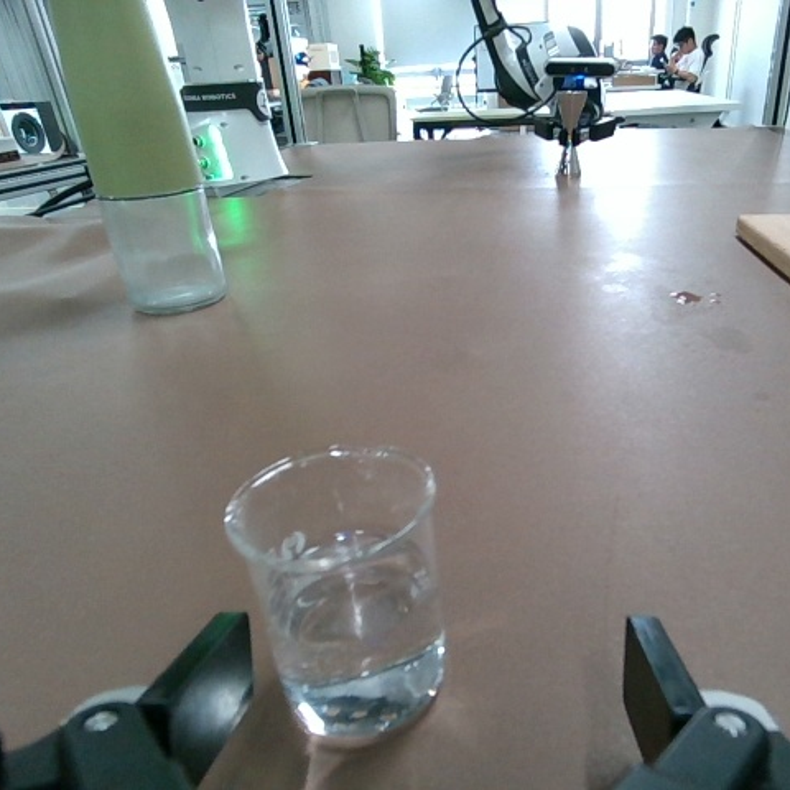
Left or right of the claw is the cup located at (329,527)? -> To center on the cup located at (329,527), the arm must translate left.
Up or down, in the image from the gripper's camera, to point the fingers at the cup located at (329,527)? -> To aim directly at the cup located at (329,527), the end effector must shift, in its own camera frame, up.
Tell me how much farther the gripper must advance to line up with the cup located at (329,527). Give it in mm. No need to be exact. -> The axial distance from the jaws to the cup located at (329,527) is 21 millimetres.
